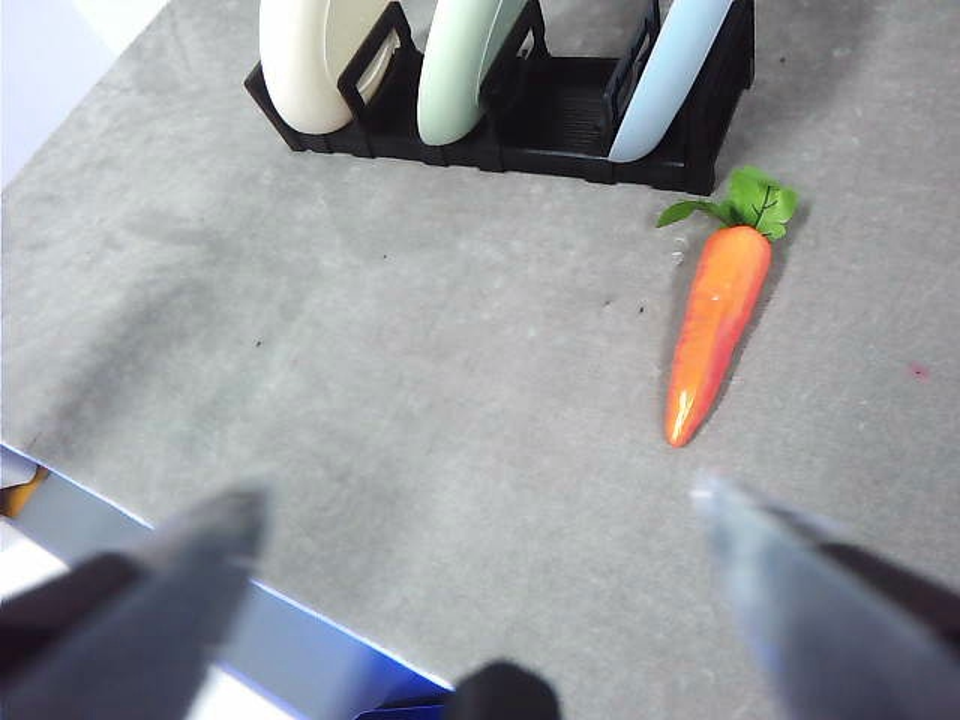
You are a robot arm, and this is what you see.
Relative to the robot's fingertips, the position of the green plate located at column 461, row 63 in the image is higher.
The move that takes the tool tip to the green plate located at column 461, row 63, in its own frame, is 0.019 meters left, 0.091 meters up and 0.367 meters forward.
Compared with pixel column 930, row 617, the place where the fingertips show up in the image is higher.
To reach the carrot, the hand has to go right.
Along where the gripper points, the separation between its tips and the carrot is 0.256 meters.
